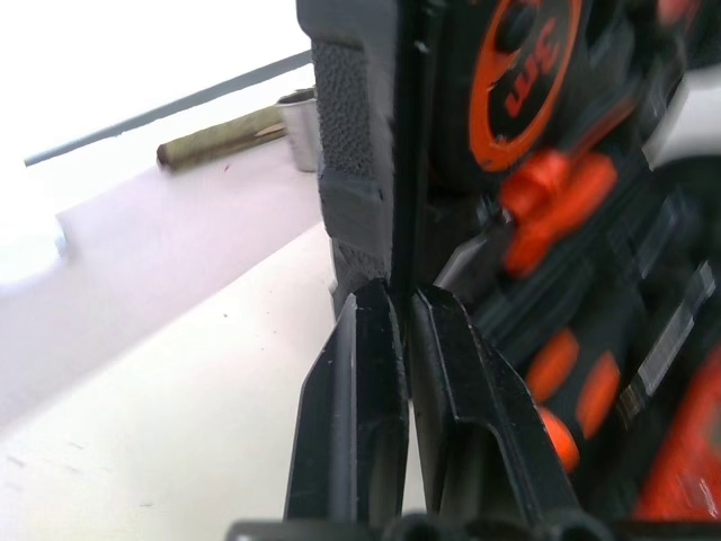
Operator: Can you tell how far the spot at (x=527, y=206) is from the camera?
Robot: 134 millimeters
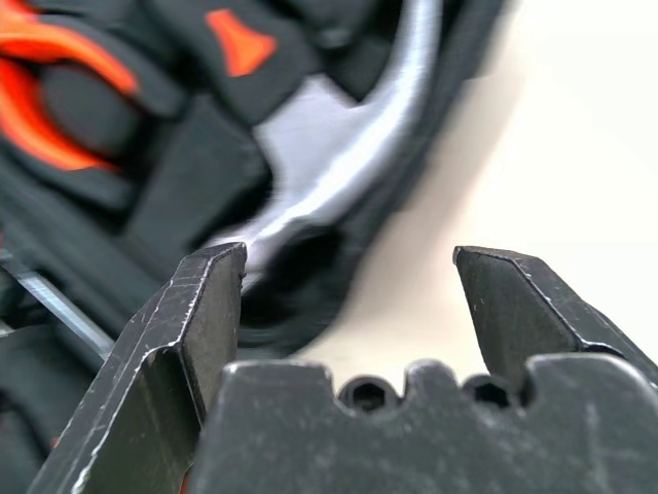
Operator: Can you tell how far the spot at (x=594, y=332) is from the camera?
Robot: 61 millimeters
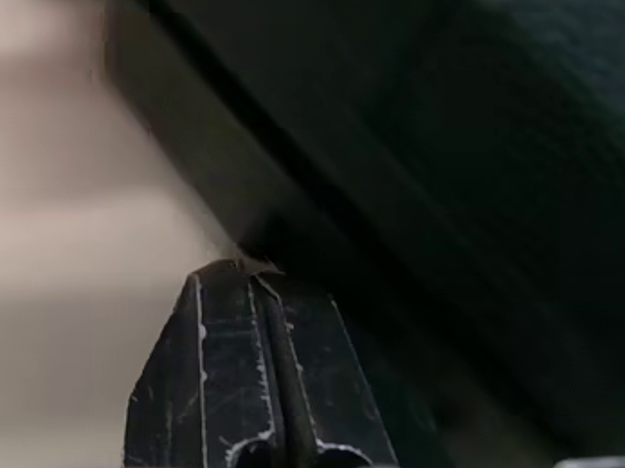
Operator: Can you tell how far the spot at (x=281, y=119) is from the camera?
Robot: 77 millimeters
